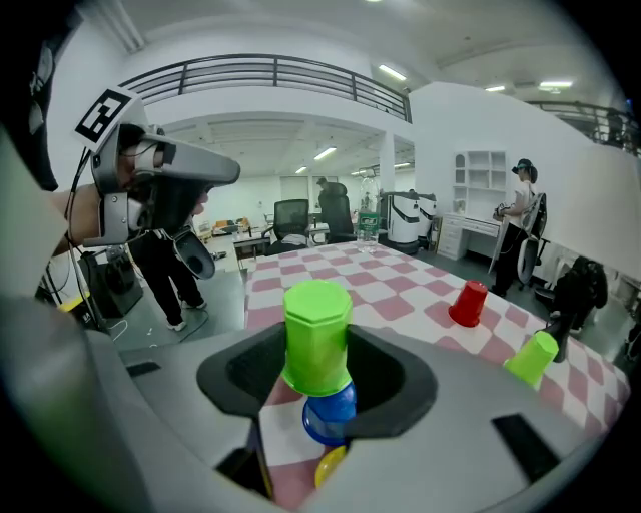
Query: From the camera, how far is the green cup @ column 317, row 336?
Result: Estimated at 7.4 cm.
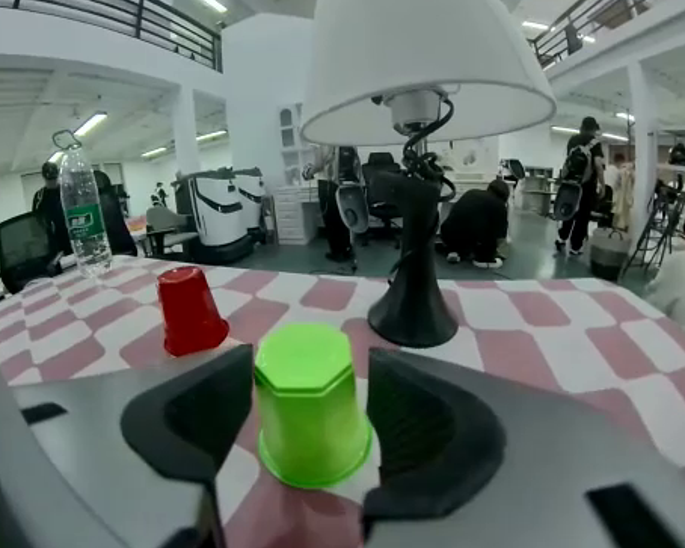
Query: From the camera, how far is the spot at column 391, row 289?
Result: Estimated at 24.9 cm.
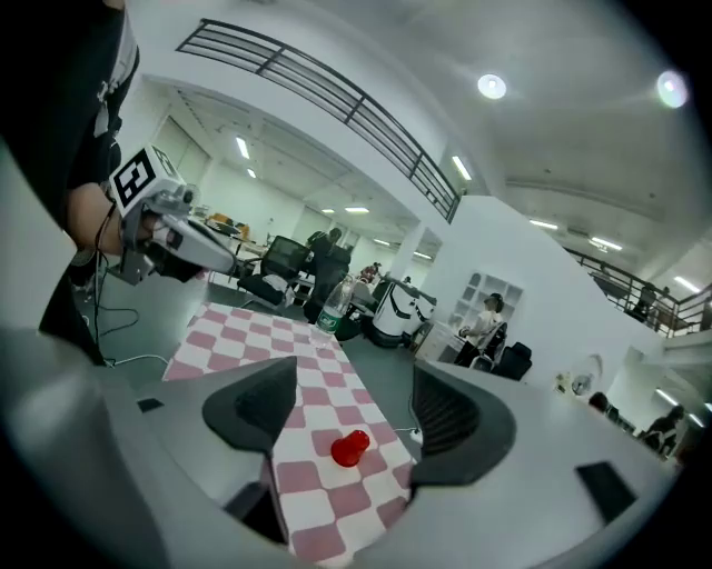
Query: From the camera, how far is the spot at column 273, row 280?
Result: Estimated at 182.7 cm.
